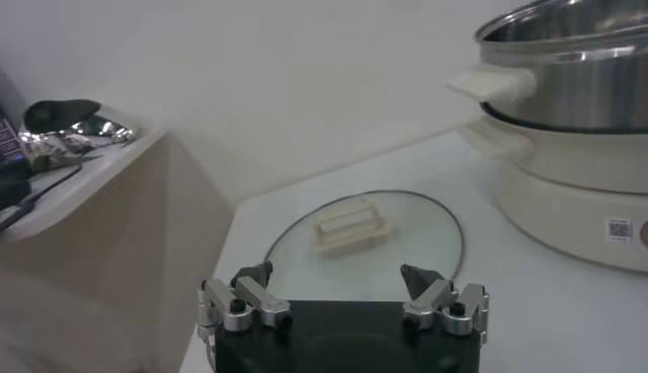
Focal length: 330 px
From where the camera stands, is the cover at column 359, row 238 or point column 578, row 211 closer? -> Point column 578, row 211, it seems.
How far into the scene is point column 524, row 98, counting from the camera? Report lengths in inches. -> About 11.3 in from the camera.
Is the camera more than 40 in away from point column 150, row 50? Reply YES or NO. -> NO.
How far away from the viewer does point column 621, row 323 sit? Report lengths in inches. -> 10.9 in, roughly.
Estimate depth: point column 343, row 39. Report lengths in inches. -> Point column 343, row 39 sits about 23.5 in away.
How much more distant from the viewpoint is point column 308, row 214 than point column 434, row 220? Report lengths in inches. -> by 4.8 in
